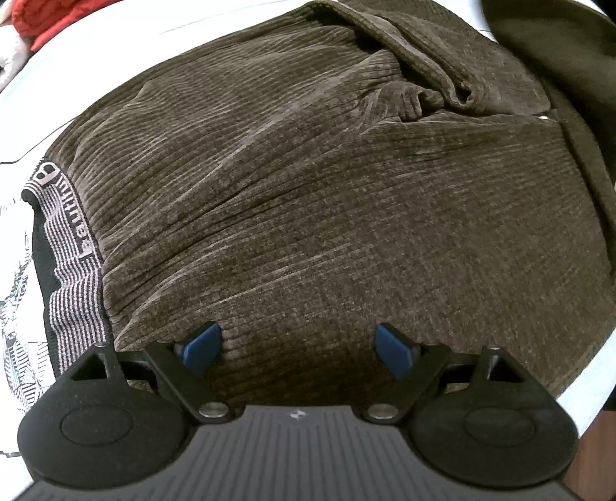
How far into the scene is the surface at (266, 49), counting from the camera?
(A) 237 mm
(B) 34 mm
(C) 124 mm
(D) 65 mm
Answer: A
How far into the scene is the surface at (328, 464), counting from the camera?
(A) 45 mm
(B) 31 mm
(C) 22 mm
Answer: A
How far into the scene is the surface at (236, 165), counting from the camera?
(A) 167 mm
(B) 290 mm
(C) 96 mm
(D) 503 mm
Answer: A
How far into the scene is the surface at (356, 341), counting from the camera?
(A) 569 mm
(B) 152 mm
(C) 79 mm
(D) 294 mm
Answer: B
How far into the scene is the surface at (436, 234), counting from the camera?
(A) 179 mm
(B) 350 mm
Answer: A
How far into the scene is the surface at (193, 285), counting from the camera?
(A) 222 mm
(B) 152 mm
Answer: B
